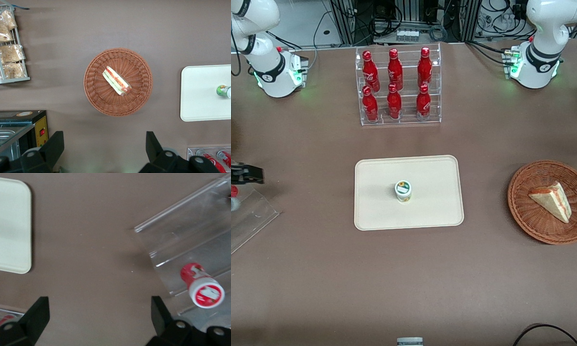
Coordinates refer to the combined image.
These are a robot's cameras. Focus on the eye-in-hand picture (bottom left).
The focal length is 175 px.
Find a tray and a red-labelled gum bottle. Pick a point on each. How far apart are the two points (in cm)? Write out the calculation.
Tray: pixel (6, 242), depth ~ 49.7 cm
Red-labelled gum bottle: pixel (201, 285), depth ~ 29.8 cm
Offset across the image ~ 46.4 cm
Depth offset = 49.7 - 29.8 = 19.9 cm
Straight-line distance = sqrt(offset across the image**2 + depth offset**2) = sqrt(46.4**2 + 19.9**2) = 50.5 cm
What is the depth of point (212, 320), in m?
0.513
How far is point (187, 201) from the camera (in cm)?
42.2
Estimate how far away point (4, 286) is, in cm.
54.6
